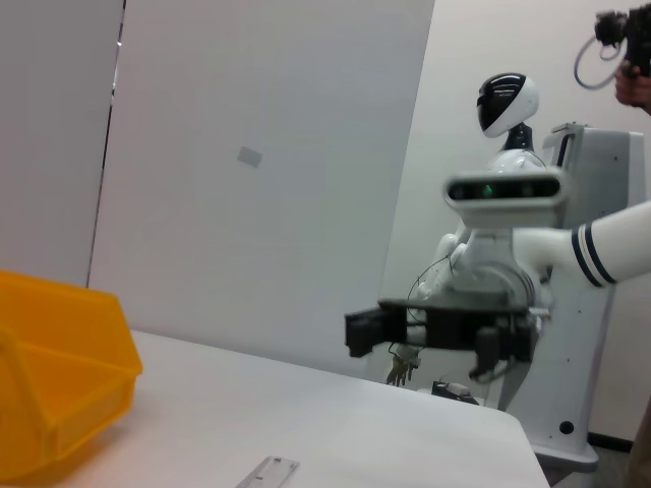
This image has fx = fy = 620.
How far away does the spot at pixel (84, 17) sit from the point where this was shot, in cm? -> 74.4 cm
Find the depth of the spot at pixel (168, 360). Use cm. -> 76.2 cm
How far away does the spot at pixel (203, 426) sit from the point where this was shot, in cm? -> 59.9 cm
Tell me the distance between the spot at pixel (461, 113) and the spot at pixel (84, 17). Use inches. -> 71.0 in
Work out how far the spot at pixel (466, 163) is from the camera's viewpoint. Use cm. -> 236.9 cm
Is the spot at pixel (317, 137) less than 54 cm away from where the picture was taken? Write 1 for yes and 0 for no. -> 0
